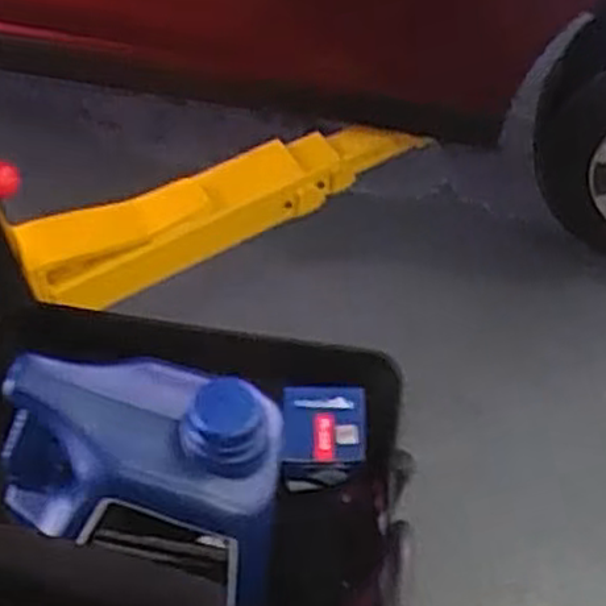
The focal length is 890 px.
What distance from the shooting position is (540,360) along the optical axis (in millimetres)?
1926

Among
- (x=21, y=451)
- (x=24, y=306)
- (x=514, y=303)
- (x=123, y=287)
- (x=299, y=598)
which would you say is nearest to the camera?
(x=21, y=451)

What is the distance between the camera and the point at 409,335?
196.3cm

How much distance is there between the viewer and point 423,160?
5.766 ft

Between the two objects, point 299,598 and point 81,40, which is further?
point 81,40

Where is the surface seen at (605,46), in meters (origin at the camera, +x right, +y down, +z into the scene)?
(0.436, -0.370, 1.284)

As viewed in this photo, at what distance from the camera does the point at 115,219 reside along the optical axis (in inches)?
52.47

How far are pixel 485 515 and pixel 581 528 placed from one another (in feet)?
0.706

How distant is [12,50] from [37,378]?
111.9 cm

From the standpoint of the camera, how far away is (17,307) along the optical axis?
2.671ft

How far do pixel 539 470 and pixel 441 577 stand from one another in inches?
12.91

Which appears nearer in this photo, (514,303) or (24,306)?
(24,306)

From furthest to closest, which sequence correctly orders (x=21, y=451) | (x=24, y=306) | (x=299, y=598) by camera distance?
(x=24, y=306), (x=299, y=598), (x=21, y=451)

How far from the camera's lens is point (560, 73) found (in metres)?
1.353

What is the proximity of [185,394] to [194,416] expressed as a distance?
0.029m

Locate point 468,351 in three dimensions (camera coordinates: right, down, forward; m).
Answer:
(0.362, 0.105, 1.954)

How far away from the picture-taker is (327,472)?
0.766 m

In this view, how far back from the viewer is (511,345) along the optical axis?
1928mm

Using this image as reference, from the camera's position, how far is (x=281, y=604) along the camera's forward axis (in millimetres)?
738

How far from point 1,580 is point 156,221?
752 mm

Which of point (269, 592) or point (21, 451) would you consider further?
point (269, 592)

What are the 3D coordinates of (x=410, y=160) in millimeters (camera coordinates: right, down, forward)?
(211, -281, 1748)

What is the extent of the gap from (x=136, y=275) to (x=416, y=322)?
30.46 inches
